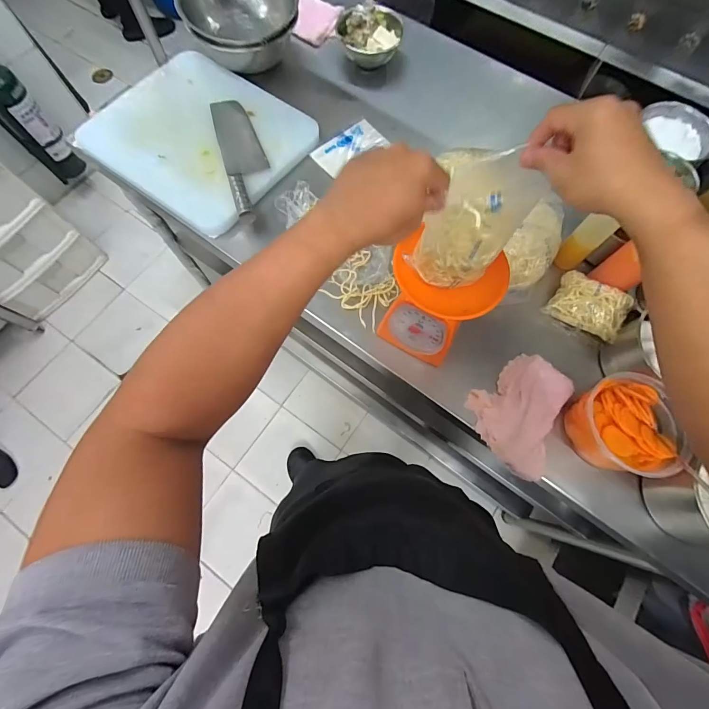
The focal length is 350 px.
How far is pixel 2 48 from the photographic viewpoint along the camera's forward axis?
1.34 m

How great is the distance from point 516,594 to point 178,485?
24.1cm

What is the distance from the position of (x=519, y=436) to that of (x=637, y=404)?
176mm

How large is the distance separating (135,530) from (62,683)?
69 millimetres

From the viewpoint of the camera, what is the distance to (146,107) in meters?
0.77

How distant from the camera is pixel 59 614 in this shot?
0.17m

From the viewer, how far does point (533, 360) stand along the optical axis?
1.936 feet

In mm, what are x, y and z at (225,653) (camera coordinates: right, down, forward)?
(-72, 166, 196)

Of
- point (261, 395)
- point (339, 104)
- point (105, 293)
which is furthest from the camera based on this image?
point (105, 293)

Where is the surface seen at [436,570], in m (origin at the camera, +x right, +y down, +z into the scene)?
(0.063, 0.164, 0.267)

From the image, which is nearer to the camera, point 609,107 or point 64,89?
point 609,107

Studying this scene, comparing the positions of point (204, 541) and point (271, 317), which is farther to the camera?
point (204, 541)

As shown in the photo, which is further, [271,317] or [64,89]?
[64,89]

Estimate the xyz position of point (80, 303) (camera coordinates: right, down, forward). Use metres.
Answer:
(-1.302, -0.245, 1.669)

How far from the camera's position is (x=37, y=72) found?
144.8cm

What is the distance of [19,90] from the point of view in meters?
1.40

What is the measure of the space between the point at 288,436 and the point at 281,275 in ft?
4.12

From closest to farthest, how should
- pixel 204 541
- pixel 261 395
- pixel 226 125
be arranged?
pixel 226 125 → pixel 204 541 → pixel 261 395

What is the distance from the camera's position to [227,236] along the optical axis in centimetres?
69.4

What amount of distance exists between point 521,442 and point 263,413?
109.6cm

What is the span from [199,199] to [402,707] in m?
0.75

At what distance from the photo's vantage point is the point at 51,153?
157.6 centimetres

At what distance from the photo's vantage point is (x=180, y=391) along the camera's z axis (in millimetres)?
256
